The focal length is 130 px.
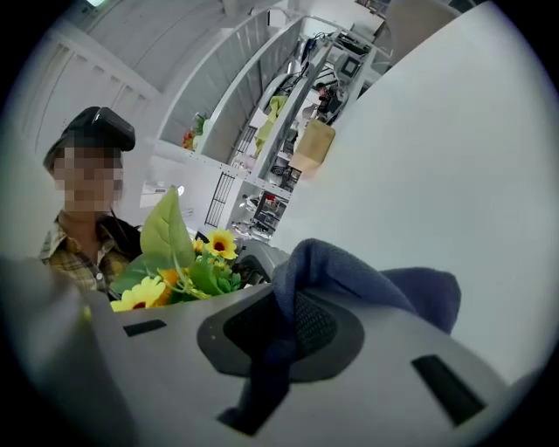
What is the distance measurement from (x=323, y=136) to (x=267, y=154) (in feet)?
1.72

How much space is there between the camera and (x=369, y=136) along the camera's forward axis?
164 mm

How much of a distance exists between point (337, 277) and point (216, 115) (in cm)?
107.2

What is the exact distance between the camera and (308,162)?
382 mm

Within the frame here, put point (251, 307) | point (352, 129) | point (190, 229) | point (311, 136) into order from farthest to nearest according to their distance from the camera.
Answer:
1. point (190, 229)
2. point (311, 136)
3. point (352, 129)
4. point (251, 307)

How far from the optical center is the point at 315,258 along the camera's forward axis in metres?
0.09

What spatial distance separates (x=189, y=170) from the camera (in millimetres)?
5710

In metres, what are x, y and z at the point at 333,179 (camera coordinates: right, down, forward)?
(0.100, -0.082, 0.252)

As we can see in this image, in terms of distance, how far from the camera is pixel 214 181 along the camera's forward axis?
247.79 inches

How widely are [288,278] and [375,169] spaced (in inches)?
6.20

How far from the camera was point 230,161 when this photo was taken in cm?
128.3

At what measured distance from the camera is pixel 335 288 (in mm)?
86

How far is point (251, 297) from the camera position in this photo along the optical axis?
79 mm

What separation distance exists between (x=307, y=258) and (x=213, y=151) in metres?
1.14

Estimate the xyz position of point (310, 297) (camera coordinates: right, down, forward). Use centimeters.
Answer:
(1.8, 5.1, 7.9)

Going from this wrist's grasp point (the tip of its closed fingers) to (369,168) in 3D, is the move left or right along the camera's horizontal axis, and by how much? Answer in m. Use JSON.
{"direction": "right", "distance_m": 0.119}

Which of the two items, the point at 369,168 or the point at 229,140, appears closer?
the point at 369,168

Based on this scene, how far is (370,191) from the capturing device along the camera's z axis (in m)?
0.14

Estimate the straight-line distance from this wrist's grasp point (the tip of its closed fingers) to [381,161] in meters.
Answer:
0.18

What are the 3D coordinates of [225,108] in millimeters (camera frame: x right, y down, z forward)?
(-417, -797, 733)

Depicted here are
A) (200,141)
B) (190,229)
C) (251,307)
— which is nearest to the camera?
(251,307)

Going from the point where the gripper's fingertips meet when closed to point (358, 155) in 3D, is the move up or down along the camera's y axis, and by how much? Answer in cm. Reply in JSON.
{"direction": "up", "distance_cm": 15.6}

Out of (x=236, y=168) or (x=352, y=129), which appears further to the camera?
(x=236, y=168)

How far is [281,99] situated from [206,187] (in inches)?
274.43

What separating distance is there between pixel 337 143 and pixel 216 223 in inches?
314.31

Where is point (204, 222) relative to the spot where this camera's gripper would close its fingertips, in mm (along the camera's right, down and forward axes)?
(-4510, 83, 6760)

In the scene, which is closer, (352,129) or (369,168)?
(369,168)
